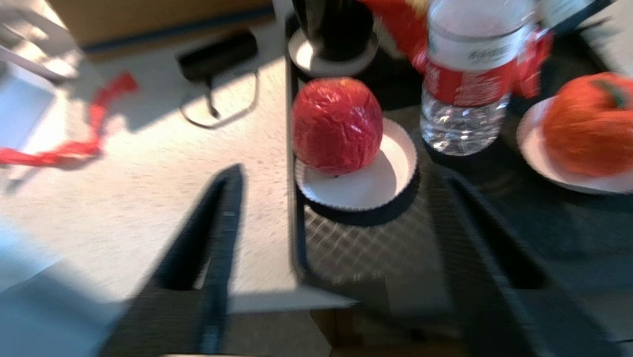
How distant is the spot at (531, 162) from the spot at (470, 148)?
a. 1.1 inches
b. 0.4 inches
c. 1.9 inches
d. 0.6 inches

c.

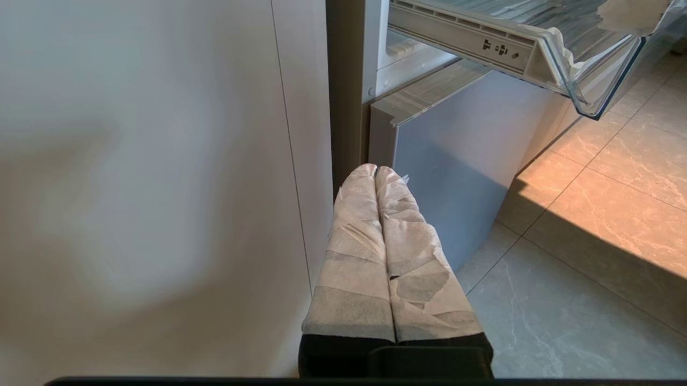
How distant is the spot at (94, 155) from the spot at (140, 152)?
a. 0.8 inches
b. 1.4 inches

b.

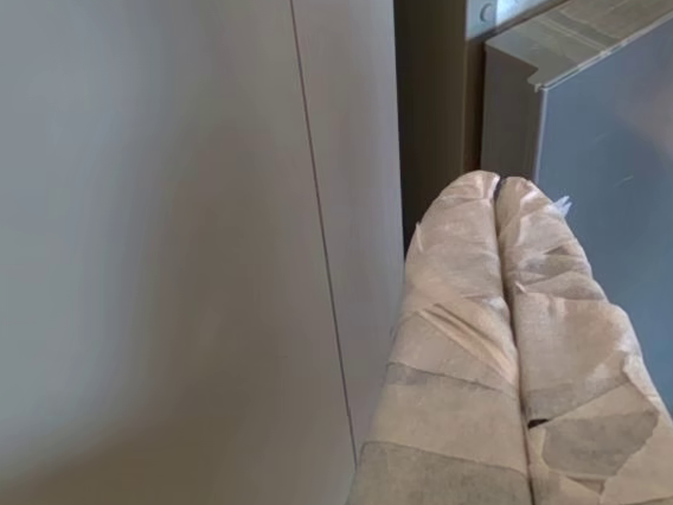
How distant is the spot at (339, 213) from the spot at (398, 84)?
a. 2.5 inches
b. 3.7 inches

b.

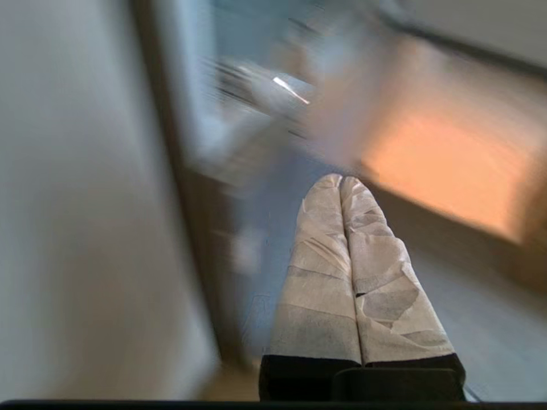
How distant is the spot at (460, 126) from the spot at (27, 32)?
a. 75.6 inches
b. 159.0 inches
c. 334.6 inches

a.

